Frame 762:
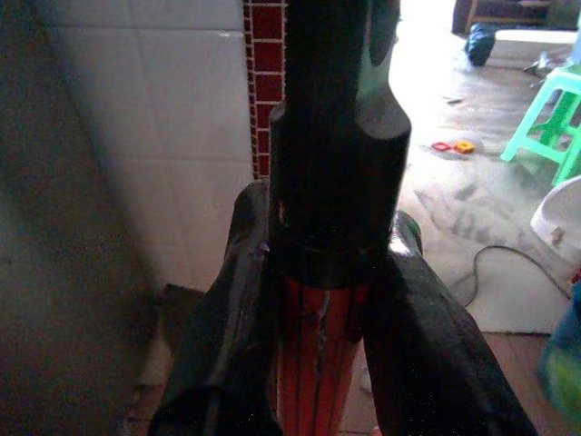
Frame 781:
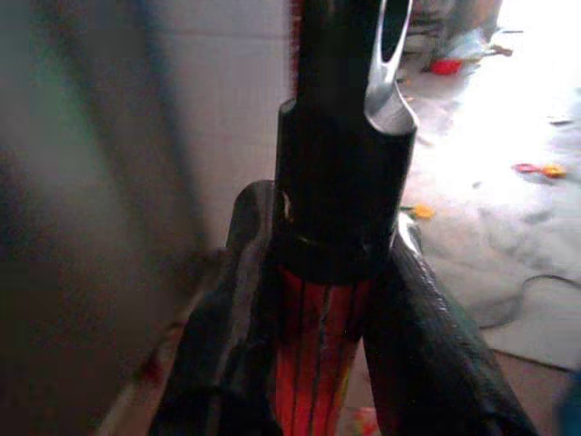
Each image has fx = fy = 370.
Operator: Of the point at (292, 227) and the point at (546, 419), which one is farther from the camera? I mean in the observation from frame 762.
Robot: point at (546, 419)
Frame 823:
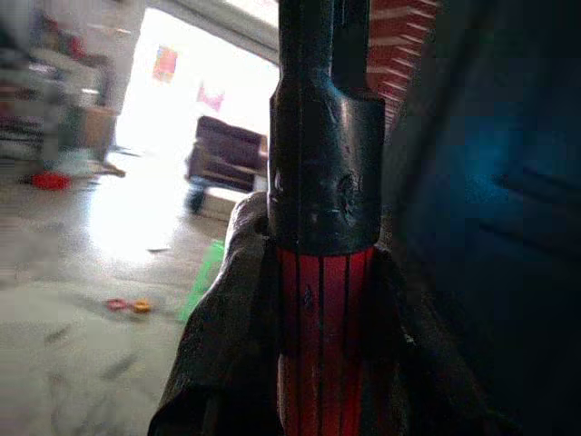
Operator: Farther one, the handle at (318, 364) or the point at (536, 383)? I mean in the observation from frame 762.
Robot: point at (536, 383)
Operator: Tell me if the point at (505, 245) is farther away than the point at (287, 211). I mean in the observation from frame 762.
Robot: Yes.
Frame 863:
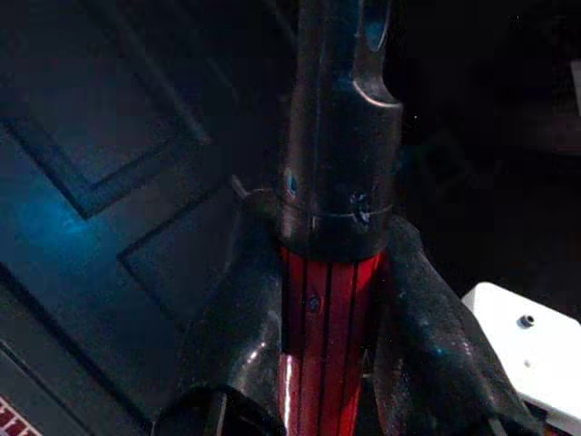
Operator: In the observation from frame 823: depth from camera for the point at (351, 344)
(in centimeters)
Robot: 8.1
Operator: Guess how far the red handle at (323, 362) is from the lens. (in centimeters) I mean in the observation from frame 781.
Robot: 8.1
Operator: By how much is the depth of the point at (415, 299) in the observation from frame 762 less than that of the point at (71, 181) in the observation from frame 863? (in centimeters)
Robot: 53.5
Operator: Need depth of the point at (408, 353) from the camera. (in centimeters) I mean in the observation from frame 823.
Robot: 6.2
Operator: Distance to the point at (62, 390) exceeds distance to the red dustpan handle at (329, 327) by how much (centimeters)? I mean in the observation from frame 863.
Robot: 45.1
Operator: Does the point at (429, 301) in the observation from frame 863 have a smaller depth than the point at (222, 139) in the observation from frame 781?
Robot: Yes.
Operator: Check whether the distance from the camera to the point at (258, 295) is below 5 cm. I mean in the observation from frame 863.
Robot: No.
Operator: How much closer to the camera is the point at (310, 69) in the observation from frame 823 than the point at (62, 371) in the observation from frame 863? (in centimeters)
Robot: 46.9
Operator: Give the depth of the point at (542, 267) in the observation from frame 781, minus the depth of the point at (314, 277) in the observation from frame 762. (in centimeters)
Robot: 117.4
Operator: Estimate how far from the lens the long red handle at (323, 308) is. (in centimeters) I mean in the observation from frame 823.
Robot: 7.6
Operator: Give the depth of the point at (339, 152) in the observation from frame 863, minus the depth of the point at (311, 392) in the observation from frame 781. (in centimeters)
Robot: -2.9
